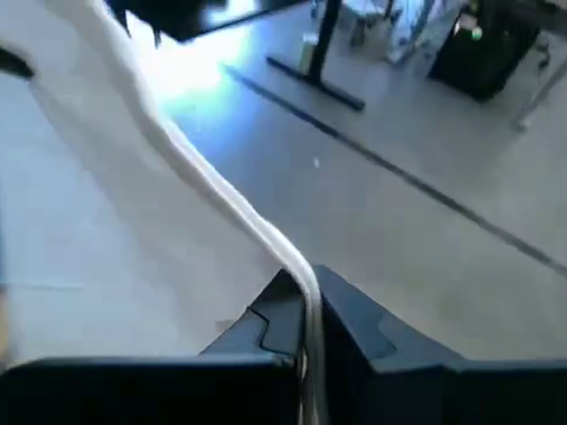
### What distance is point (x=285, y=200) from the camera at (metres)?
1.88m

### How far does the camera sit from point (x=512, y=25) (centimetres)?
263cm

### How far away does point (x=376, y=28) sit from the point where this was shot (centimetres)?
342cm

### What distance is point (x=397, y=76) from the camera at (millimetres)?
2959mm

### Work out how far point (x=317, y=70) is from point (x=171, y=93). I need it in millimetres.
957mm

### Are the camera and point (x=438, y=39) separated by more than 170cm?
yes

